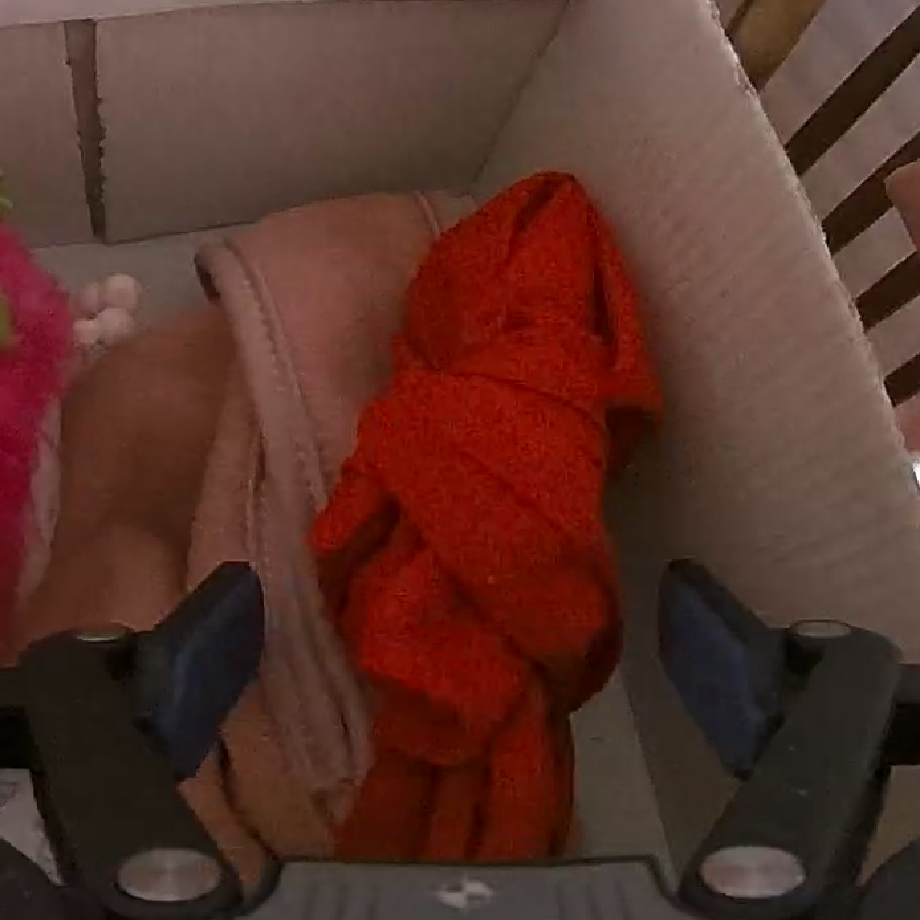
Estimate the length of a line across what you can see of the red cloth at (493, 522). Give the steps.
Real size ≈ 4.2 cm
Edges: (333, 495), (608, 542)
Size in the image = √((608 - 333)² + (542 - 495)²) = 279 px
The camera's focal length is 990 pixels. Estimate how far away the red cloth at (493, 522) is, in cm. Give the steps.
Distance from the camera = focal length × real size / size in the image = 990 × 4.2 / 279 = 14.9 cm
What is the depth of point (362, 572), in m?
0.145
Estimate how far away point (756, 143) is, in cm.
14.9
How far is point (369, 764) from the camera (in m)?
0.142
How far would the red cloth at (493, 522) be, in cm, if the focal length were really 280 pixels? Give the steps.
Distance from the camera = focal length × real size / size in the image = 280 × 4.2 / 279 = 4.2 cm
